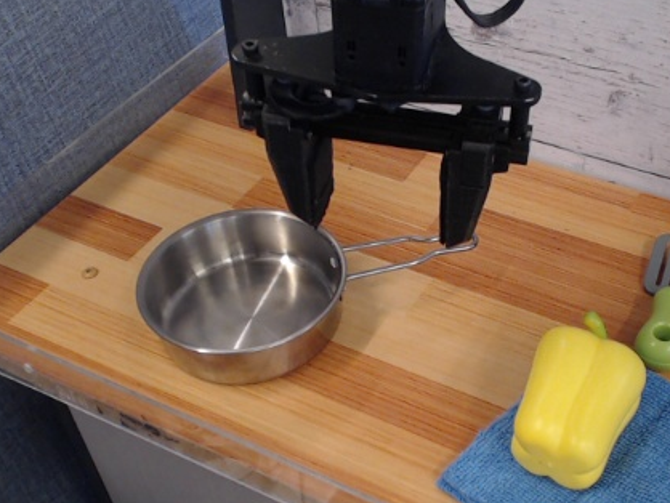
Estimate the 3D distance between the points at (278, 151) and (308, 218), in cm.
3.2
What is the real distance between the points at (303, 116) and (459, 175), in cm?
5.7
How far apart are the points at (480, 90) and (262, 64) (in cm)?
7.2
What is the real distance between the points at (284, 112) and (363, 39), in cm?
4.3
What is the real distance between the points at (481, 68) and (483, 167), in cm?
3.3
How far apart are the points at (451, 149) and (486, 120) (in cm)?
1.5
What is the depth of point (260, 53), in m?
0.32
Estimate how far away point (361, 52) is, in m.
0.30
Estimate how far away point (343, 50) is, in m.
0.30
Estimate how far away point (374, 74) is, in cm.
30.8
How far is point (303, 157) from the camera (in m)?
0.34
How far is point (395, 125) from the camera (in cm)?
32.9
